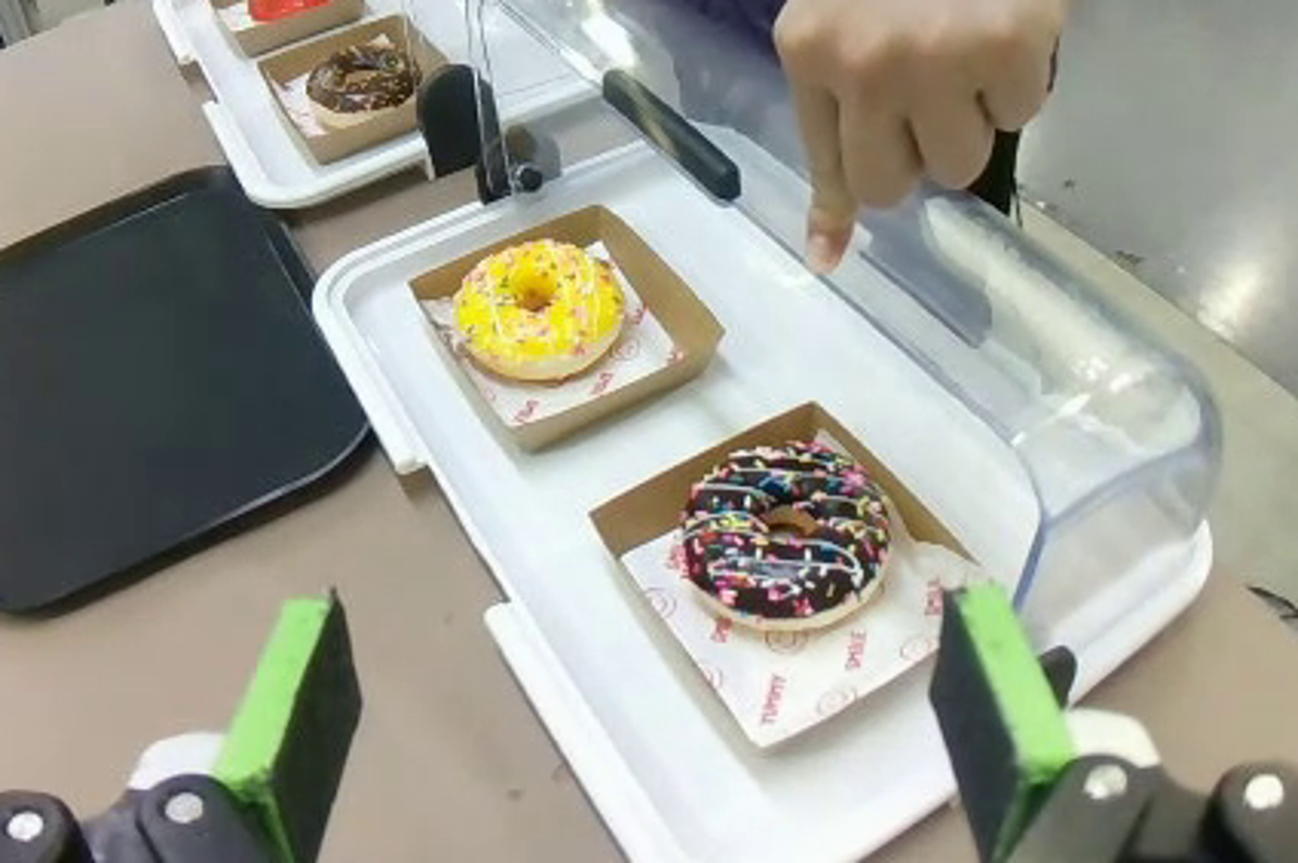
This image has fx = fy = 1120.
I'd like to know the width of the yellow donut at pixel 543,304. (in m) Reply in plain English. Something like 0.089 m.
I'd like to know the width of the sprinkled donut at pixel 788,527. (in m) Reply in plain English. Something like 0.087 m.
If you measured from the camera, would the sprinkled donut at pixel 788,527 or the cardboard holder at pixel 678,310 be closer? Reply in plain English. The sprinkled donut is closer.
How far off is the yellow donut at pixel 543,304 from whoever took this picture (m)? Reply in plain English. Depth: 0.596 m.
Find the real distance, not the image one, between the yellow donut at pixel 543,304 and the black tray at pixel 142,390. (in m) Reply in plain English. Roughly 0.251 m.
